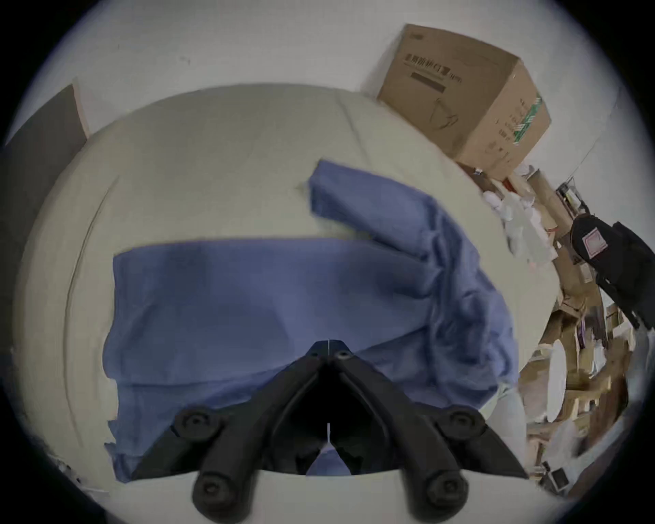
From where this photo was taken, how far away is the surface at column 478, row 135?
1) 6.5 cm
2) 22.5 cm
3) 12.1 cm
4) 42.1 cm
4
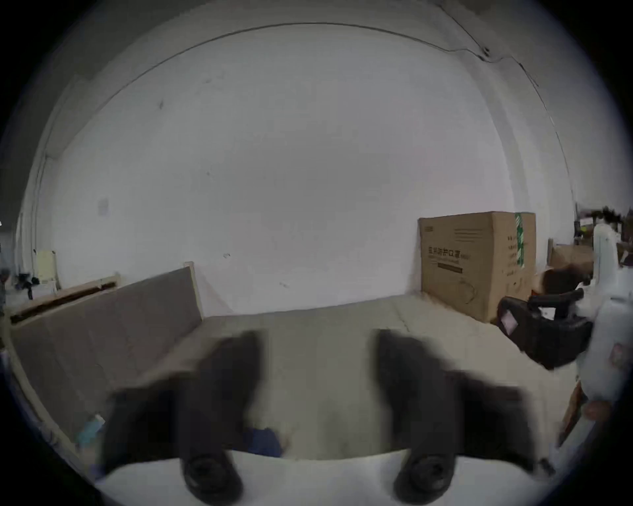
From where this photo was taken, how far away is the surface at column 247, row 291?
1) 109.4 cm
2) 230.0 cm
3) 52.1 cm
1
